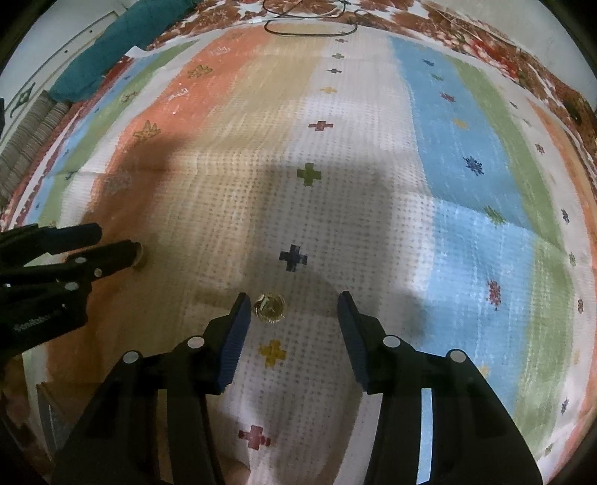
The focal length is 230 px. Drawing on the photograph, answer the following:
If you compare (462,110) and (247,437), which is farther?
(462,110)

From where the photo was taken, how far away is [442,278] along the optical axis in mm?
119

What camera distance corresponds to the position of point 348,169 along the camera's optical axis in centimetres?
14.8

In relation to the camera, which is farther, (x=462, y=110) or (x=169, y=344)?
(x=462, y=110)

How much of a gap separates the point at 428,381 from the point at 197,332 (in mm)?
122

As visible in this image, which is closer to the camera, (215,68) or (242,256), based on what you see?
(242,256)

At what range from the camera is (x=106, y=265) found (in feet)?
0.314

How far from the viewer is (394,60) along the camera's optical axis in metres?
0.220

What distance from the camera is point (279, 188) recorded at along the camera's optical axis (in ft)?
0.488

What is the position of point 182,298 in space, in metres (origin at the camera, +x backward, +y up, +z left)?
(-0.129, -0.034, 0.073)

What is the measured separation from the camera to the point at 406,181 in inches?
5.59

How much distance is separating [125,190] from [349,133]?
20.4 centimetres

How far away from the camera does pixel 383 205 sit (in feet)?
0.447

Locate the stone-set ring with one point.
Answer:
(269, 308)

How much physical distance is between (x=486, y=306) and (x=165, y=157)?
280 millimetres

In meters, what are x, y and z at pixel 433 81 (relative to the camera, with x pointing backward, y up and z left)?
(-0.202, 0.211, -0.176)

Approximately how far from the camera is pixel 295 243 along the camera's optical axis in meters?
0.136

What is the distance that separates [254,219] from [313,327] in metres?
0.075
